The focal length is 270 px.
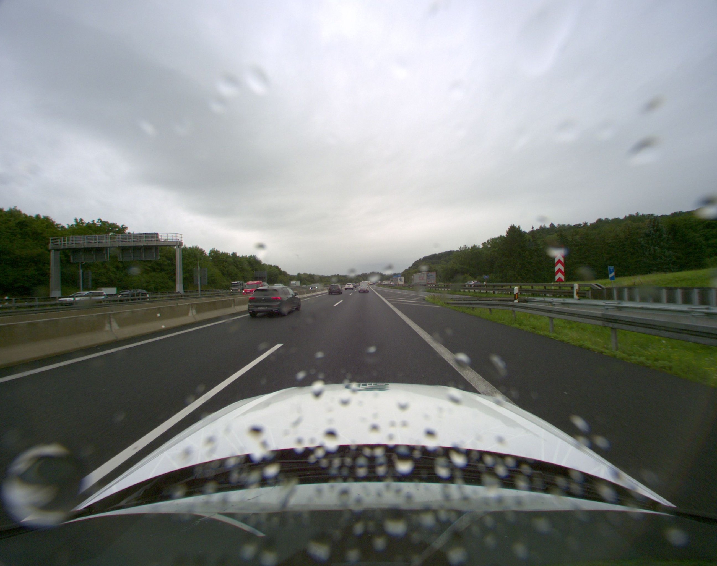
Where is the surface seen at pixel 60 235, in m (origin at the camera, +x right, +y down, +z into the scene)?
(-45.83, -6.95, 40.60)

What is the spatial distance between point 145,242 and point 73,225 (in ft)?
99.0

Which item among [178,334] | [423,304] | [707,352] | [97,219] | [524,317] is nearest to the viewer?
[707,352]

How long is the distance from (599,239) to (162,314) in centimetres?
9606

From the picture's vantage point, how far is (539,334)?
7583 mm

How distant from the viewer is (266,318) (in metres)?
12.2

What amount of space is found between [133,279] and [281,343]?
5869 centimetres

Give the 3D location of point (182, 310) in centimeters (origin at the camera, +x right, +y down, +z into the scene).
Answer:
(-710, 113, 1051)

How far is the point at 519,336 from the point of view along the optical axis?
735 cm

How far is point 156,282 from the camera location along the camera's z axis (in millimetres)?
54999

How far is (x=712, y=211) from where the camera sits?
7380 cm

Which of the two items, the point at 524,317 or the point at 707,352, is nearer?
the point at 707,352

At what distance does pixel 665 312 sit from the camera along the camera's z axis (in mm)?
7353

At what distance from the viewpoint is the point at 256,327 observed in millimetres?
9445

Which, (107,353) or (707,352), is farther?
(107,353)

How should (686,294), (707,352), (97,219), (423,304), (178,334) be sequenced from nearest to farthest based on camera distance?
(707,352), (178,334), (686,294), (423,304), (97,219)

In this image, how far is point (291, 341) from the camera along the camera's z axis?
7267 millimetres

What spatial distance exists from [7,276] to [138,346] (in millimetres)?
45479

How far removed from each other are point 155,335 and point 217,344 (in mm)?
3169

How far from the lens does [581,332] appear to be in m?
7.52

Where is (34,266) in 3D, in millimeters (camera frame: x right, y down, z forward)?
(-43636, -1932, 35577)

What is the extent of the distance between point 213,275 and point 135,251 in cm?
4404

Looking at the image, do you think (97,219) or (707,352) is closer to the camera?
(707,352)
